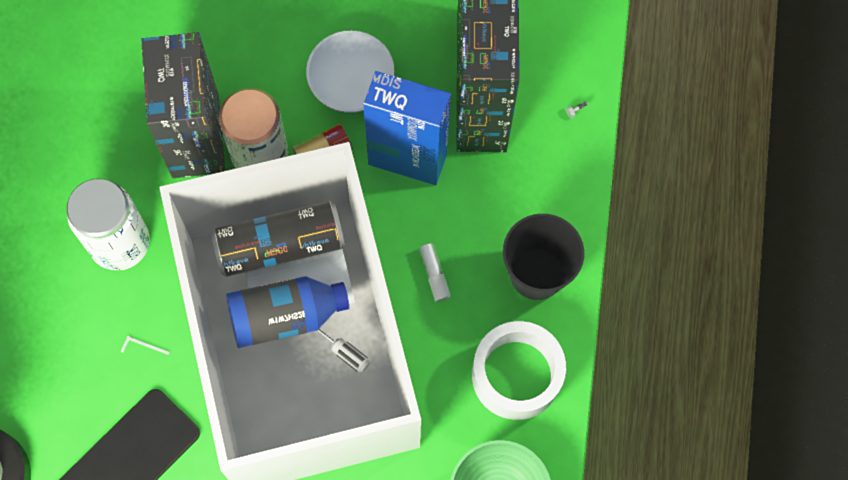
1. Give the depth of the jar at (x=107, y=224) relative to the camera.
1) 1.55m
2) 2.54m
1
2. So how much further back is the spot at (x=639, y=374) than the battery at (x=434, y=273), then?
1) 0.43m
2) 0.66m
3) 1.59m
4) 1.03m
2
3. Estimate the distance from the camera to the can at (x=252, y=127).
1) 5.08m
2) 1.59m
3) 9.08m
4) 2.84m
2
